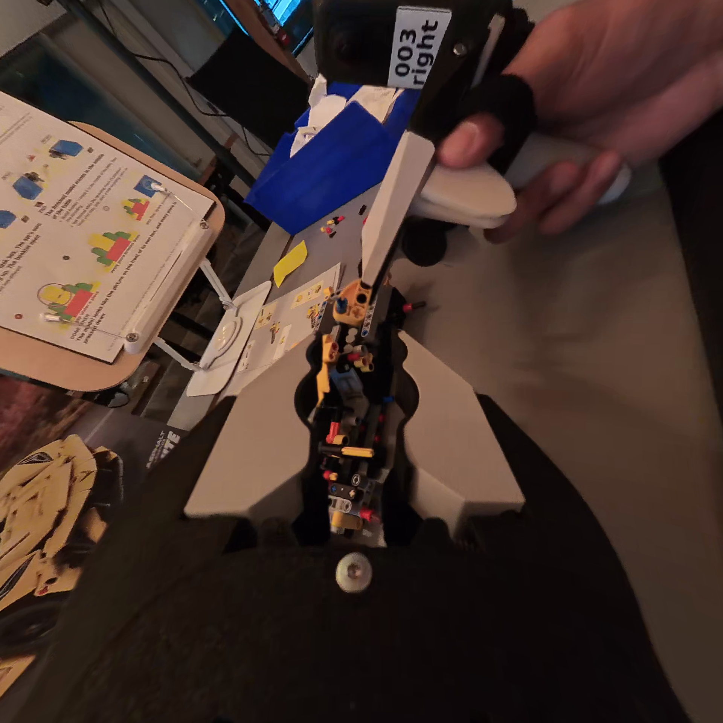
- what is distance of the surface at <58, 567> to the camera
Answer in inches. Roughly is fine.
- 13 in
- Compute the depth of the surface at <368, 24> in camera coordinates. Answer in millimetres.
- 169 mm
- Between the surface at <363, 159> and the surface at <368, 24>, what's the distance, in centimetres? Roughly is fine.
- 27 cm
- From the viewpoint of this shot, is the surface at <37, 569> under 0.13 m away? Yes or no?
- no
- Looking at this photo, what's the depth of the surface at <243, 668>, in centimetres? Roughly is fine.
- 4 cm
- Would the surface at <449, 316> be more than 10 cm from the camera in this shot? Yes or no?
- yes
